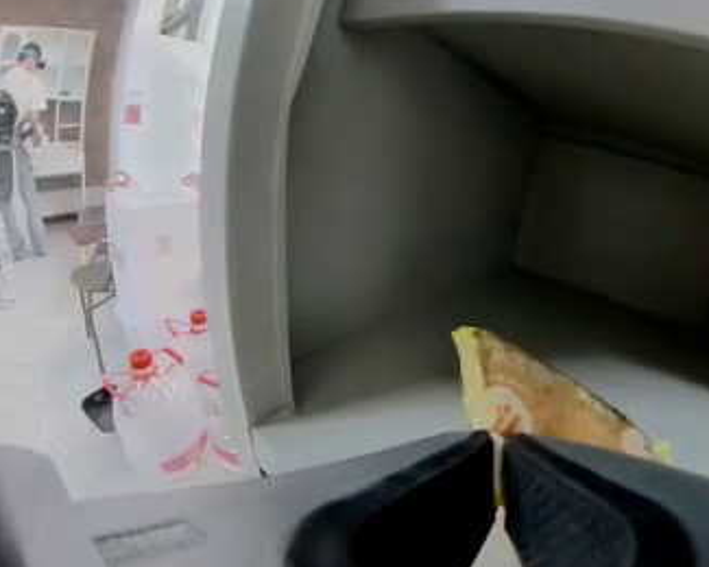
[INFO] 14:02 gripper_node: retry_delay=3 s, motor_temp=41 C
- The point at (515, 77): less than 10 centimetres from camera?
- no
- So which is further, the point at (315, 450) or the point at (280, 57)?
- the point at (315, 450)
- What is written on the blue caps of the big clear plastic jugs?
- The caps on the clear jugs are red, not blue, and no writing can be made out on them.
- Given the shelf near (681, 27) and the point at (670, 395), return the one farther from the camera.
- the point at (670, 395)
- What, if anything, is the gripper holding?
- It is holding a packet with yellow edges and a brownish middle.
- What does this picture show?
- A gripper holds a yellow and brown packet at a grey shelf compartment, with red-capped plastic jugs on the floor and a person standing in the background.
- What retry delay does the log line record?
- 3 s
